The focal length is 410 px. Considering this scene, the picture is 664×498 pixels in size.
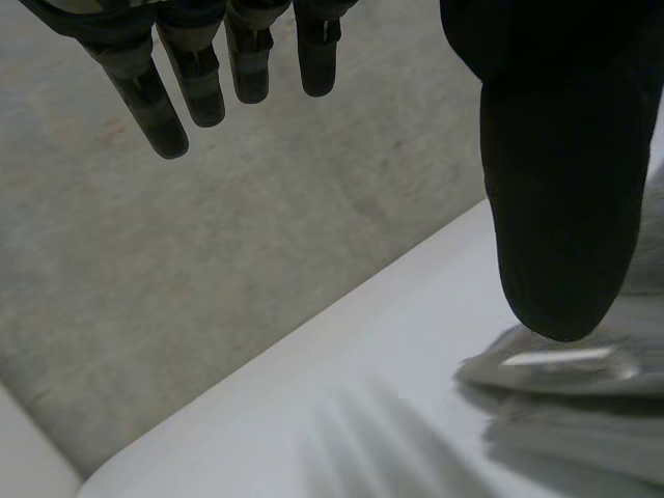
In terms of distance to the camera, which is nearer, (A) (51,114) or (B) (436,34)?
(A) (51,114)

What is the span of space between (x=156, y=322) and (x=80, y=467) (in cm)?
23.7

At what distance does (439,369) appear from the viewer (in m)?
0.337

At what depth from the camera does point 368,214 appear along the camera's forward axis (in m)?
0.694

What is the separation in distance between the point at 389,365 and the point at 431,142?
0.459 metres

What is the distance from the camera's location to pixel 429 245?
66.9 cm

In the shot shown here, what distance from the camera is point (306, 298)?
67.4 cm

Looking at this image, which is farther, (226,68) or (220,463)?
(226,68)

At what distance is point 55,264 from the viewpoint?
58.2 cm

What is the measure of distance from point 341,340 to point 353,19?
20.55 inches

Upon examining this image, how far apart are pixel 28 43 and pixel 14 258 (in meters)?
0.301

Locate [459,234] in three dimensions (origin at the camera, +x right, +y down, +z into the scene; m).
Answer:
(0.195, -0.027, 0.630)

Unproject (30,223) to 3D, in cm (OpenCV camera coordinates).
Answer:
(-42.9, -4.1, 57.2)

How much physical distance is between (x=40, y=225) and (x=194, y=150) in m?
0.240

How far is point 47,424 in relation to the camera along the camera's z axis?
58.9 centimetres

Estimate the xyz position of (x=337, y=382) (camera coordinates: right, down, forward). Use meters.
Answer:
(0.005, 0.134, 0.421)

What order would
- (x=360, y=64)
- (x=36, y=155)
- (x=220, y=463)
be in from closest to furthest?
(x=220, y=463) < (x=36, y=155) < (x=360, y=64)

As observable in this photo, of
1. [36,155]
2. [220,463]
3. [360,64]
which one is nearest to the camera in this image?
[220,463]

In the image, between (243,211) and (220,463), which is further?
(243,211)

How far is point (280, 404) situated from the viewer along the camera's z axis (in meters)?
0.450

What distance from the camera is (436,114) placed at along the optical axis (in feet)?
2.345

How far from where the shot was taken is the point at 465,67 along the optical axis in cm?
72.6

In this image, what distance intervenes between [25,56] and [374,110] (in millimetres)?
512
